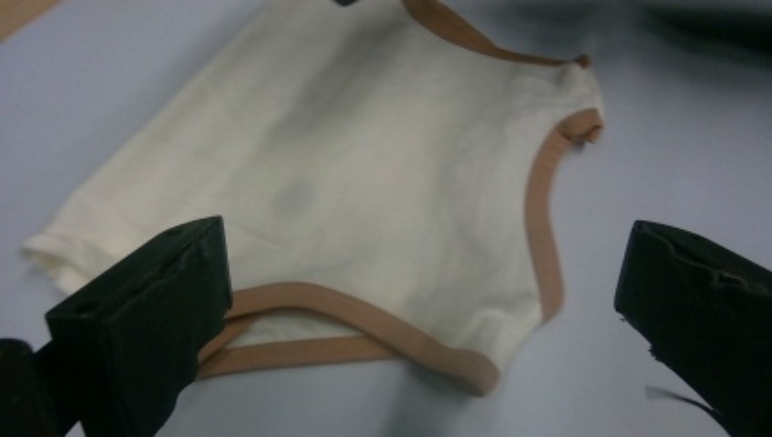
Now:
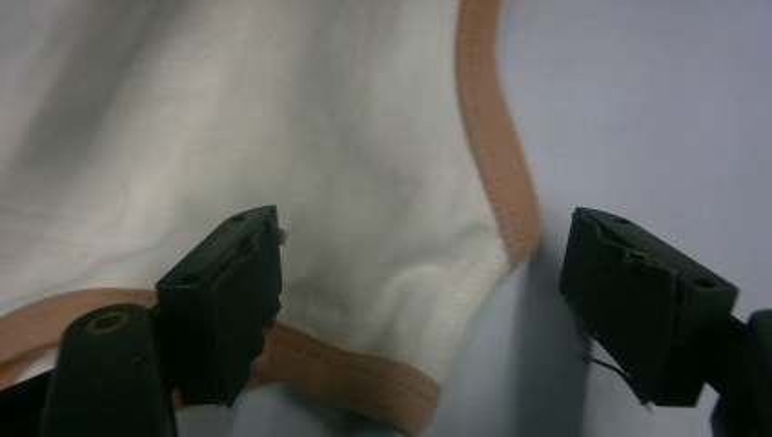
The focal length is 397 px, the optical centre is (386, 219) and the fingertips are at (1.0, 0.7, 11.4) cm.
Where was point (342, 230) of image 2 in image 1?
[453, 278]
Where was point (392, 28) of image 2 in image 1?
[493, 174]
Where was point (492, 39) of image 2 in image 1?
[548, 192]
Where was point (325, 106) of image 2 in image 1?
[449, 209]
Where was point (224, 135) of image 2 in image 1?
[386, 212]
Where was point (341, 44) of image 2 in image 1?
[463, 177]
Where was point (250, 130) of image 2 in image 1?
[402, 212]
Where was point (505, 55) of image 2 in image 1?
[553, 202]
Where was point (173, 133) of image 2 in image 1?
[355, 205]
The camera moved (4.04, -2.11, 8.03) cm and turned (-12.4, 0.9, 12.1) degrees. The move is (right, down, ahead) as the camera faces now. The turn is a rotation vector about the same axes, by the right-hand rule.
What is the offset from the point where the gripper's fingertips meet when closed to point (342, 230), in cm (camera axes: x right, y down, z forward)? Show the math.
In image 1: (453, 278)
Lens distortion: small
Without the rotation = (453, 278) rotated by (12.4, -0.9, -12.1) degrees = (448, 178)
Shift in x = 448 − 342 = 106 px
Pixels from centre = 448 − 386 = 62 px
Depth = (focal length × move right − pixels from centre × move ahead) ÷ shift = (397 × 4.04 − 62 × 8.03) ÷ 106 = (1603.88 − 497.86) ÷ 106 = 1106.02 ÷ 106 = 10.4 cm
Right of the camera = (x − centre x) × depth ÷ focal length = (342 − 386) × 10.4 ÷ 397 = -1.2 cm
Down from the camera = (y − centre y) × depth ÷ focal length = (230 − 219) × 10.4 ÷ 397 = 0.3 cm
From the fingertips = (right, down, depth) − fingertips = (-1.2, 0.3, 10.4) − (1.0, 0.7, 11.4) = (-2.2, -0.4, -1.0) cm
Between the fingers? maybe
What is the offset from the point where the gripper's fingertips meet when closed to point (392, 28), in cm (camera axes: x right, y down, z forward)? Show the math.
In image 1: (493, 174)
Lens distortion: small
Without the rotation = (493, 174) rotated by (12.4, -0.9, -12.1) degrees = (470, 62)
Shift in x = 470 − 392 = 78 px
Pixels from centre = 470 − 386 = 84 px
Depth = (focal length × move right − pixels from centre × move ahead) ÷ shift = (397 × 4.04 − 84 × 8.03) ÷ 78 = (1603.88 − 674.52) ÷ 78 = 929.36 ÷ 78 = 11.9 cm
Right of the camera = (x − centre x) × depth ÷ focal length = (392 − 386) × 11.9 ÷ 397 = 0.2 cm
Down from the camera = (y − centre y) × depth ÷ focal length = (28 − 219) × 11.9 ÷ 397 = -5.7 cm
From the fingertips = (right, down, depth) − fingertips = (0.2, -5.7, 11.9) − (1.0, 0.7, 11.4) = (-0.8, -6.4, 0.5) cm
Between the fingers? no
